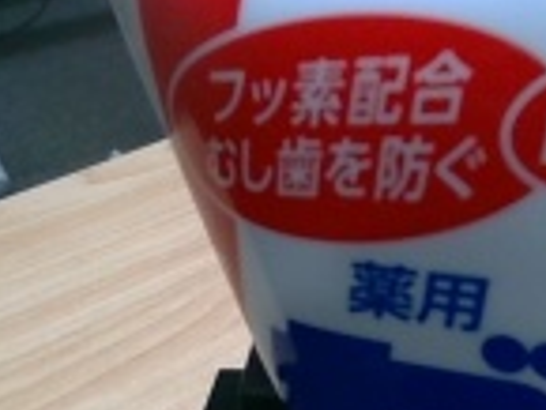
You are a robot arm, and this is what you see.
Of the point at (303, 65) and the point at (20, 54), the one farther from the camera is the point at (20, 54).
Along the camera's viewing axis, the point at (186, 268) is 368mm out.
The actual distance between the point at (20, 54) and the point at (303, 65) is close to 1706mm.
